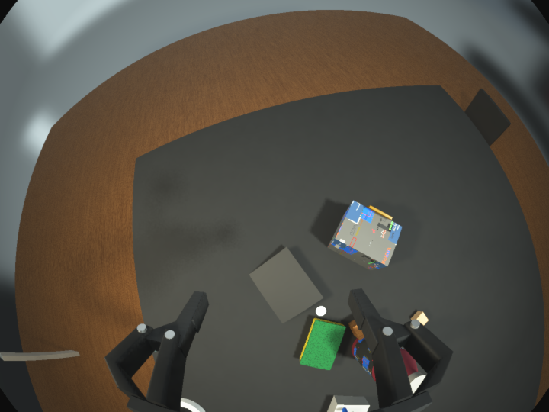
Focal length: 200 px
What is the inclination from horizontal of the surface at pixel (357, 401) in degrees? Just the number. 89
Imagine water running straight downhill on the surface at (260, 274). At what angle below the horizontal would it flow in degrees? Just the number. 15
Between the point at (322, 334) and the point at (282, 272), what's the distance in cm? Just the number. 13.5
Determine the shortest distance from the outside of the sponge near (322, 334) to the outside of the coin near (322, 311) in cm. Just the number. 0.6
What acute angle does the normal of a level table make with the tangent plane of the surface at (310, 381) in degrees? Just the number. 90
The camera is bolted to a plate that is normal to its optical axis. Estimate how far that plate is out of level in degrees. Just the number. 22
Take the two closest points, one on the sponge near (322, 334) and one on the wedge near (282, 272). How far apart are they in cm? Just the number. 2.5
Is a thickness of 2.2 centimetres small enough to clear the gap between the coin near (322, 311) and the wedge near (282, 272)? nope
